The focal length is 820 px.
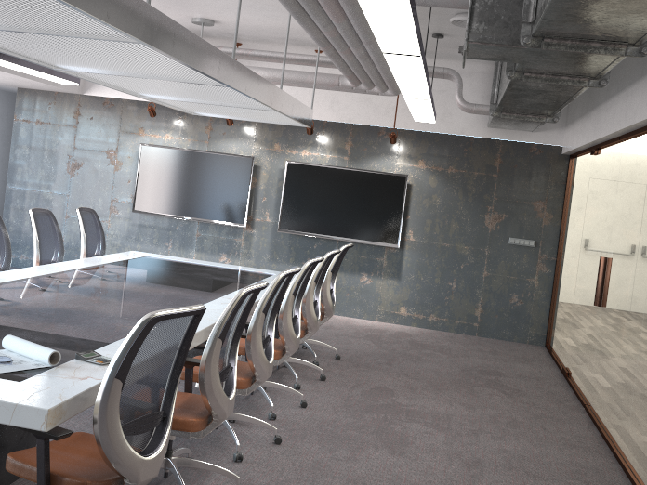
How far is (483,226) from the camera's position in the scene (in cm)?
1061

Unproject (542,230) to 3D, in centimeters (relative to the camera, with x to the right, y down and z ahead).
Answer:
(276, -15, 1050)

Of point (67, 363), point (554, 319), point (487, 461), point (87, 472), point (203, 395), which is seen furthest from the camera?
point (554, 319)

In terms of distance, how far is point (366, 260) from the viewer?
1087 cm

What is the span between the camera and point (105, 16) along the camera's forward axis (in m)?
3.57

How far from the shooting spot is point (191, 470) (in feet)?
15.5

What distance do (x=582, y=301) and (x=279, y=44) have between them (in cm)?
467

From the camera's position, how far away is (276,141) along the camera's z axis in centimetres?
1097

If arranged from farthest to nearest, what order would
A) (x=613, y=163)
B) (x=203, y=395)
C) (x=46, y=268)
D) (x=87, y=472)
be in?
(x=613, y=163) → (x=46, y=268) → (x=203, y=395) → (x=87, y=472)

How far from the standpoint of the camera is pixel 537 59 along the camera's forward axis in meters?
5.36

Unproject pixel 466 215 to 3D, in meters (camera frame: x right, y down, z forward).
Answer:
(1.83, -0.36, 10.63)

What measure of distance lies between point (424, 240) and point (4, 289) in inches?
248

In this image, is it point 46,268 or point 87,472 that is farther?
point 46,268

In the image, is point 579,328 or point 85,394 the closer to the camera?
point 85,394

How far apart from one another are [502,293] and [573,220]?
1.45 meters

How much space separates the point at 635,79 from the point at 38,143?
820 centimetres

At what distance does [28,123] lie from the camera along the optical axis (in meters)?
11.5

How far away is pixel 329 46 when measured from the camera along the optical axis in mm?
6655

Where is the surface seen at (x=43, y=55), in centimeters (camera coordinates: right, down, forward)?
(-182, -122, 526)

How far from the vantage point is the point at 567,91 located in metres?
6.62

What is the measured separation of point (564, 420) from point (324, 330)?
136 inches

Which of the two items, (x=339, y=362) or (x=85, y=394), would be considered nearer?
(x=85, y=394)

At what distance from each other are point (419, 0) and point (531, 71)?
0.98 meters
